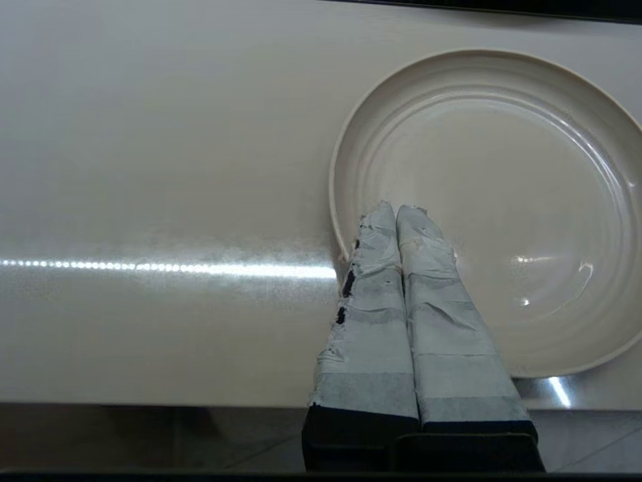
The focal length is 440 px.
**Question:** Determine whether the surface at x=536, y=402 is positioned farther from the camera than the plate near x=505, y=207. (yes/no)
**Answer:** no

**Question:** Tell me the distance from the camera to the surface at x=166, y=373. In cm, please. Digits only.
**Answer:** 22.6

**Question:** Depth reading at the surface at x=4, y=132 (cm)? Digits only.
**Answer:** 27.2

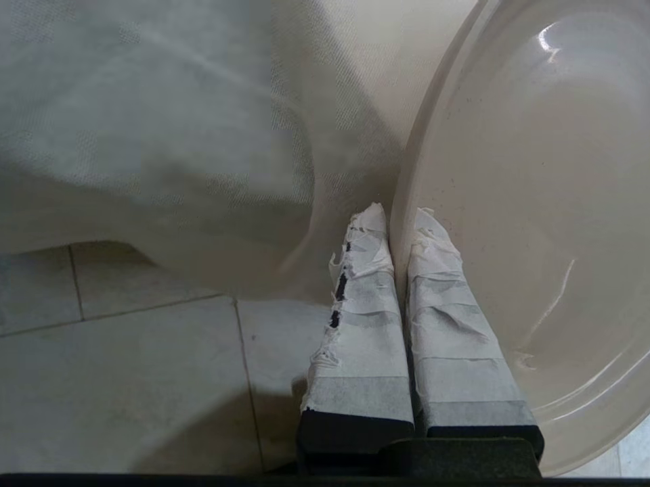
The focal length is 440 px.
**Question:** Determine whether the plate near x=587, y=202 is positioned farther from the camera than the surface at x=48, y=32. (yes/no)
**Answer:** yes

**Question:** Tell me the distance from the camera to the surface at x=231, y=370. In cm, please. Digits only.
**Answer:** 61.6

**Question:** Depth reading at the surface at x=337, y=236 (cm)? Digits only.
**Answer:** 18.1

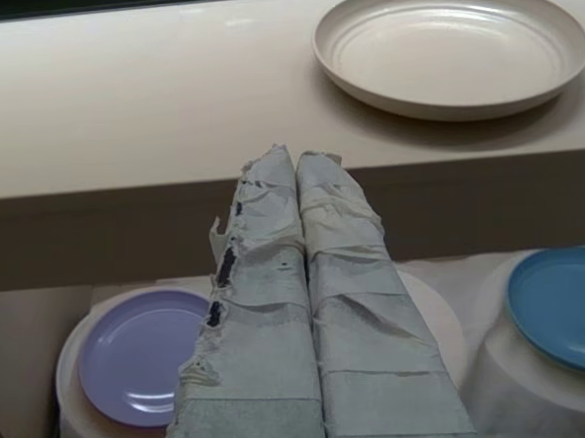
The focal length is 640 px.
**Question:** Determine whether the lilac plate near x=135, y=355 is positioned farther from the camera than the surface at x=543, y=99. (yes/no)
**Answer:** yes

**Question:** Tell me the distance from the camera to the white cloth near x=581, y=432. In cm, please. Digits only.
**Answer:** 75.6

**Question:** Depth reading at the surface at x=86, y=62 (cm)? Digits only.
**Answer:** 53.8

